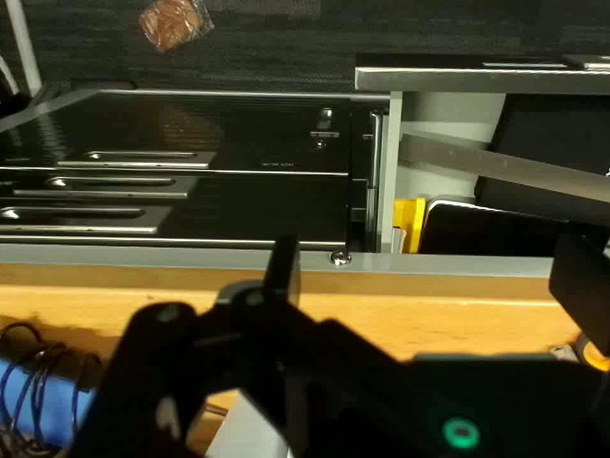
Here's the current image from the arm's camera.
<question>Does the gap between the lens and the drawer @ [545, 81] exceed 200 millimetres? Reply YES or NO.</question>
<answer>YES</answer>
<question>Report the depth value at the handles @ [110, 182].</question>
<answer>It's about 586 millimetres away.</answer>
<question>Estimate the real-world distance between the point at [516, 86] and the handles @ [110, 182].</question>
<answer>It comes to 465 millimetres.</answer>
